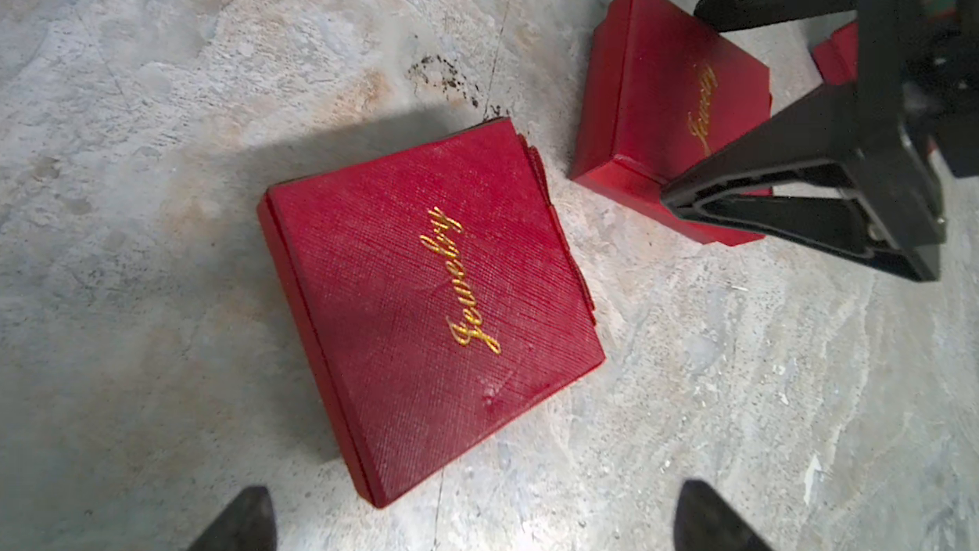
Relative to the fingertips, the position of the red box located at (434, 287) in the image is higher.
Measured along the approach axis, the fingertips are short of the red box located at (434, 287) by 0.066 meters.
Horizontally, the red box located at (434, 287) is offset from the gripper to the left.
